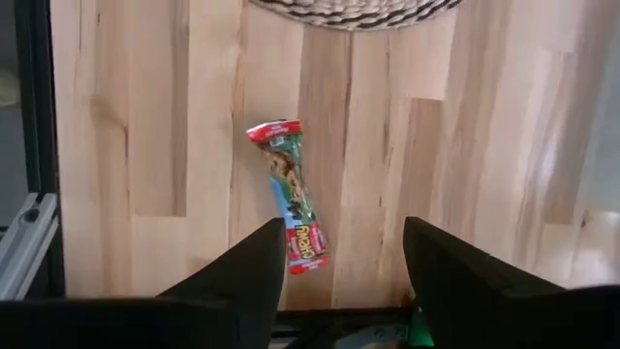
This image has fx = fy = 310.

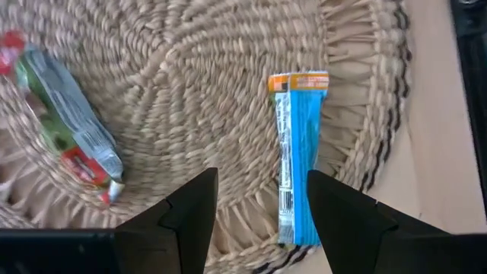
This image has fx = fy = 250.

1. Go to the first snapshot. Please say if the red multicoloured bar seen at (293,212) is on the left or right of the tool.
left
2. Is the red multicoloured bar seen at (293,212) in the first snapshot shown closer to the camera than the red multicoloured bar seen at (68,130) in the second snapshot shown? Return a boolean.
False
